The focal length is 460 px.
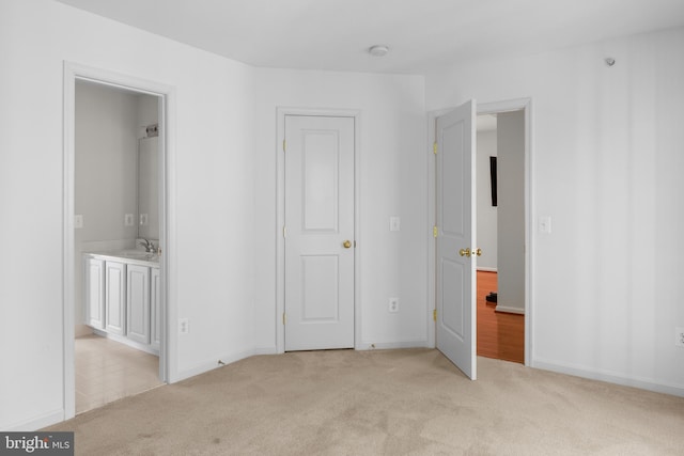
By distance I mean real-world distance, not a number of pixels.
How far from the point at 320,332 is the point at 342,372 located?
1.96 feet

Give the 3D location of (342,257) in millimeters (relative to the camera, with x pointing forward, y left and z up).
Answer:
(4012, -5, -264)

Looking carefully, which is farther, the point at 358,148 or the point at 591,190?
the point at 358,148

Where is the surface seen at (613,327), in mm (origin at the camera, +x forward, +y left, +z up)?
(3262, -1948, -712)

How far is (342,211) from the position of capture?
4004 millimetres

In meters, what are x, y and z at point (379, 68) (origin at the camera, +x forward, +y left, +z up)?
(3.89, -0.32, 1.36)

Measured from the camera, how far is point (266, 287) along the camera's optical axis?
3.92 metres

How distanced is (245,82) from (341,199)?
4.15 feet

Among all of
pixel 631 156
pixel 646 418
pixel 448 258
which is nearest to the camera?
pixel 646 418

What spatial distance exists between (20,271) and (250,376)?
165 centimetres

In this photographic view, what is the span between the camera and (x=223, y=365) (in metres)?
3.62

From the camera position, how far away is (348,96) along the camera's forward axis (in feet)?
13.1

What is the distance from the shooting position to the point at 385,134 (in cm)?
403

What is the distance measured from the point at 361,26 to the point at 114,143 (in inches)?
120

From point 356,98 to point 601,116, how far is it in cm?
191

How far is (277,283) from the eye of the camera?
154 inches

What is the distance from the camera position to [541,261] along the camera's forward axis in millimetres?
3543

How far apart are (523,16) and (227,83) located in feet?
7.25

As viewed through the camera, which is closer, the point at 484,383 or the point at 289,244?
the point at 484,383

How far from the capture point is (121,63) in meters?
2.95

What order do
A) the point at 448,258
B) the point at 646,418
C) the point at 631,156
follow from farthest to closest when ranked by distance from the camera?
the point at 448,258 > the point at 631,156 > the point at 646,418

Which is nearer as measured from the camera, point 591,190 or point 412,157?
point 591,190

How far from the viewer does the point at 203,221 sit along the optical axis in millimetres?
3494
